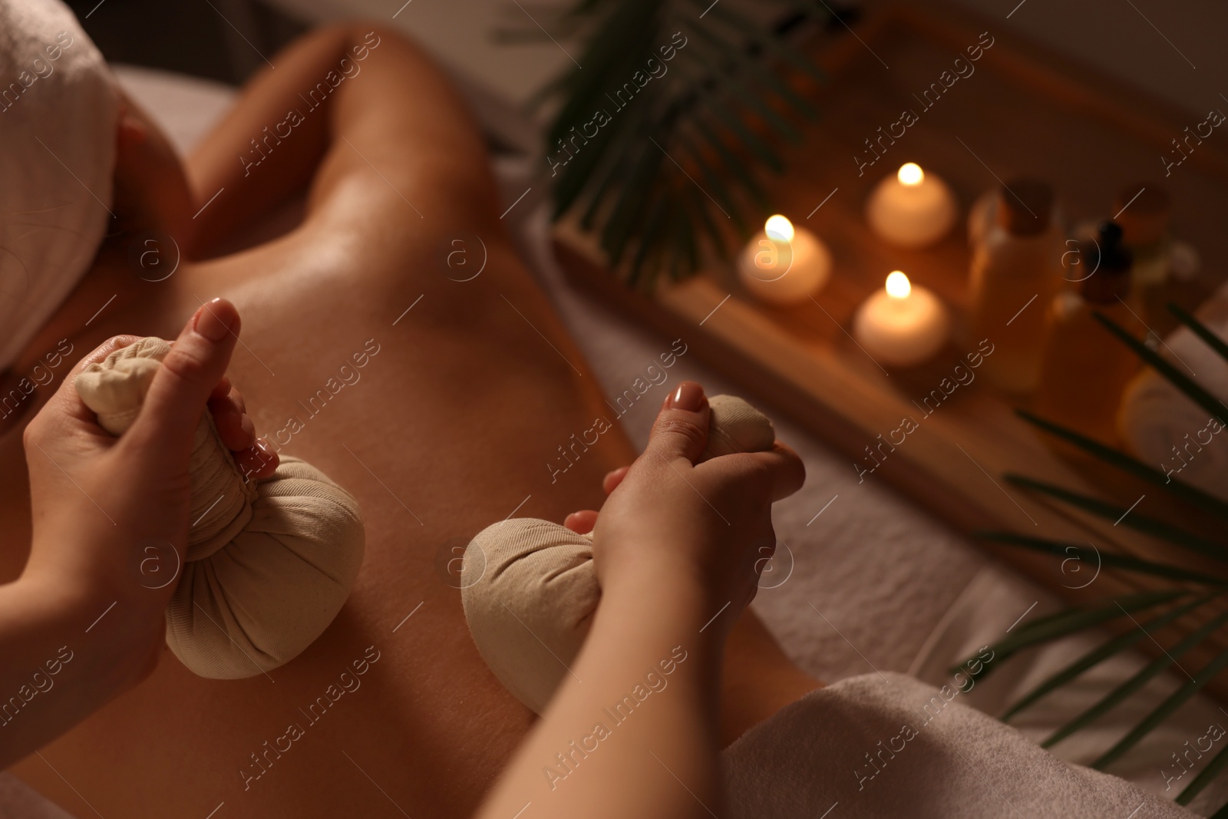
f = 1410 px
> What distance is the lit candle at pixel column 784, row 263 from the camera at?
~68.4 cm
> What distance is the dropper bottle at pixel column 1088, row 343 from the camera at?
~62.0 cm
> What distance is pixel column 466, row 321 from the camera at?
~58.5 cm
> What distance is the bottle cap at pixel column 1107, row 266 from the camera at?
~57.3 cm
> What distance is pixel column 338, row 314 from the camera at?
~57.2 cm
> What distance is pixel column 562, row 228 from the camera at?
~73.6 cm
